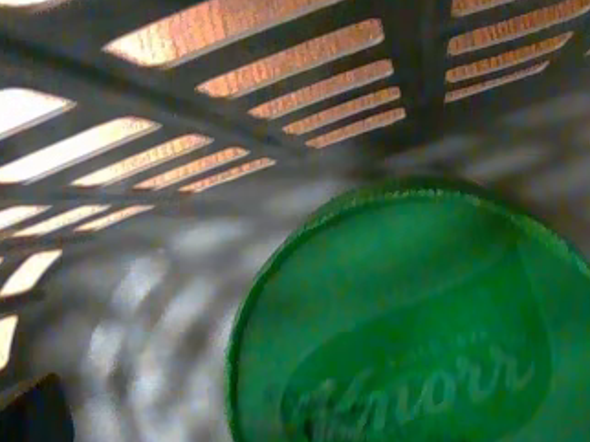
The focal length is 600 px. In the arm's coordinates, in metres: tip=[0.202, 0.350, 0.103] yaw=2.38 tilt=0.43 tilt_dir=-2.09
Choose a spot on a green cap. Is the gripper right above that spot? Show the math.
Green cap: pixel (435, 376)
Spot straight below the gripper: (351, 404)
Error right in the picture ≈ 0.013 m
Error up in the picture ≈ 0.005 m
Picture right, in the arm's axes = (cos(yaw), sin(yaw)) = (cos(2.38), sin(2.38)) = (-0.724, 0.690)
Picture up, in the arm's axes = (-sin(yaw), cos(yaw)) = (-0.690, -0.724)
Move = error right × picture right + error up × picture up = 0.013 × (-0.724, 0.690) + 0.005 × (-0.690, -0.724) = (-0.013, 0.005) m
New position = tip + move = (0.202, 0.350) + (-0.013, 0.005) = (0.189, 0.355) m
Distance to move = √((-0.013)² + 0.005²) = 0.014 m
Lined up (within 0.02 m)? 0.014 < 0.02, so yes
